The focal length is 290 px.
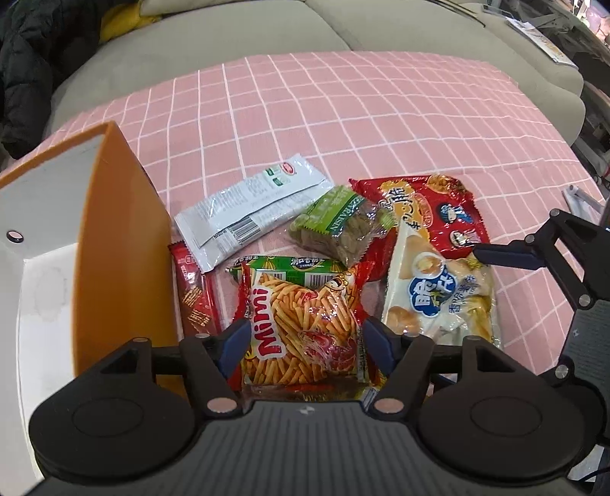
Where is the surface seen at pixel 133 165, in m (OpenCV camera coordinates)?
(-0.116, -0.060, 0.159)

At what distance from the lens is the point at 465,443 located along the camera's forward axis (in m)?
0.040

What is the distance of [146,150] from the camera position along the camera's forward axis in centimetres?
27.1

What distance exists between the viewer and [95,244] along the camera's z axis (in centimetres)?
10.7

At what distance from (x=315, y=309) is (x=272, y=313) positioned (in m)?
0.025

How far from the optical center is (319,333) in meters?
0.161

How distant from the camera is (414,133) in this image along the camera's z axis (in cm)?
29.3

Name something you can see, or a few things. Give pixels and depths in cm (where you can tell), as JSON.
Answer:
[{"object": "flat silver-white foil pouch", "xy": [248, 206], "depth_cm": 22.6}, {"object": "glossy red noodle-snack bag", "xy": [431, 210], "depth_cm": 21.9}, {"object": "red-and-orange Mimi shrimp-stick bag", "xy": [305, 324], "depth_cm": 16.1}, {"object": "clear green-labelled raisin pack", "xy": [339, 225]}, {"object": "slim dark-red biscuit pack", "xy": [196, 301], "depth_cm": 18.9}, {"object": "pink checked tablecloth", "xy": [381, 114], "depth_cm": 30.5}]

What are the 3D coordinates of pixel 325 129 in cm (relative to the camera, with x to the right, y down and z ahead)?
(2.0, -13.5, 28.7)

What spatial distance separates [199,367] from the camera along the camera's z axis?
7.9cm

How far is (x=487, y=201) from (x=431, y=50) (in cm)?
43.0

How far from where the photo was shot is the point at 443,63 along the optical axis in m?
0.410

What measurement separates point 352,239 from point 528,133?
0.407 m

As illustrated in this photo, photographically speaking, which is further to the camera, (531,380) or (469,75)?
(469,75)

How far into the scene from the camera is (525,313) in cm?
20.3

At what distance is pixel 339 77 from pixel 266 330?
0.351 meters

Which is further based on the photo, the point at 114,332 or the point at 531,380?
the point at 114,332

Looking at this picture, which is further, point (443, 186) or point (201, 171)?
point (201, 171)
